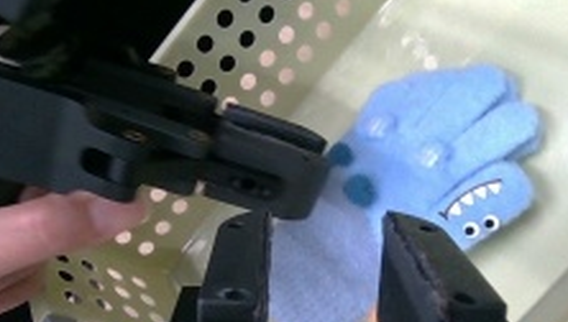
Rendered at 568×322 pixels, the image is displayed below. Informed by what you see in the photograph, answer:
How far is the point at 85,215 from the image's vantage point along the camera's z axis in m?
0.17

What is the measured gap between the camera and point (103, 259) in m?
0.28

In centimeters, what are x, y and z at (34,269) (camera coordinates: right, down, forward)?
(-10.2, 4.4, 22.1)

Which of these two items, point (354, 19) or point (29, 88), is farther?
point (354, 19)

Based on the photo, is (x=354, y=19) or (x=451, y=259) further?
(x=354, y=19)

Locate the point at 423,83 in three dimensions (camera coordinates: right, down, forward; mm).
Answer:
(60, -33, 247)

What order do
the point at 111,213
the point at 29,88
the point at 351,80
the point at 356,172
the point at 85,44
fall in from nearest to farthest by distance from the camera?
the point at 29,88
the point at 111,213
the point at 85,44
the point at 356,172
the point at 351,80

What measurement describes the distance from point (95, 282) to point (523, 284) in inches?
7.51

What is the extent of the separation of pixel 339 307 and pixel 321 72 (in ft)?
0.49

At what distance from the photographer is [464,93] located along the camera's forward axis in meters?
0.23

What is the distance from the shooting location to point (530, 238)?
0.663 ft

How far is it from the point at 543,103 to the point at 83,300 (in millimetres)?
212

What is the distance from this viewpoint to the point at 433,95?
0.782 ft

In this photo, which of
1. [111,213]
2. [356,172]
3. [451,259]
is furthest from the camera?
[356,172]

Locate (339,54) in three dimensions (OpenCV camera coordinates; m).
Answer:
(0.030, -0.057, 0.310)

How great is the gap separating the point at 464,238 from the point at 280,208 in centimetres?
6.7

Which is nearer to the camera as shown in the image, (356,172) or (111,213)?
(111,213)

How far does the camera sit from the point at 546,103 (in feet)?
0.74

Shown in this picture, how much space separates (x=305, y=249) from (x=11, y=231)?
109 millimetres

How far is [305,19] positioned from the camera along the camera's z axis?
0.29 m

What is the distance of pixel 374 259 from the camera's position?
208 millimetres

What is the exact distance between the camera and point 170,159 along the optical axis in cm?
16.4

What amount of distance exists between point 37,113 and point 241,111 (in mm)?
75
